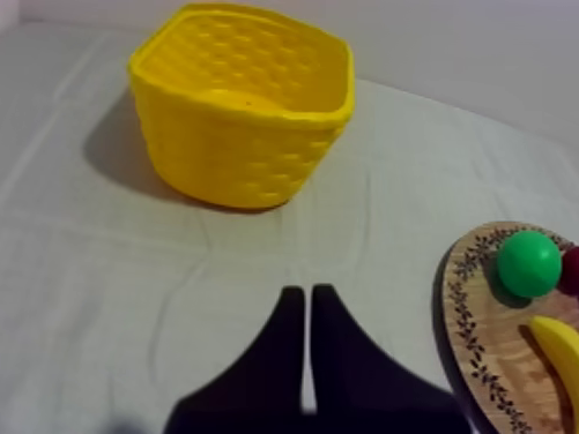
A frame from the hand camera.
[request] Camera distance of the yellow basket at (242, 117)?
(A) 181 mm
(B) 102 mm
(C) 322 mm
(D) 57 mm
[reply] C
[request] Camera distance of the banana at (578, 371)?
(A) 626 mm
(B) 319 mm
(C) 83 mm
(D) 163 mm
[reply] B
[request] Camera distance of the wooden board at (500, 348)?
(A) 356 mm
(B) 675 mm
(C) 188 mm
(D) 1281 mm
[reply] A
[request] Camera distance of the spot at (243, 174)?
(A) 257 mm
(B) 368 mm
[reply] B
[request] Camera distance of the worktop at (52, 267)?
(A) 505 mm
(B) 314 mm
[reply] B
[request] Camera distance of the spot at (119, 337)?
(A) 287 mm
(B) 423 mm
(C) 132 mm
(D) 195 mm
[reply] A
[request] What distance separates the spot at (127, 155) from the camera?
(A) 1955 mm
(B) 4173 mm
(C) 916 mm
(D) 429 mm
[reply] D
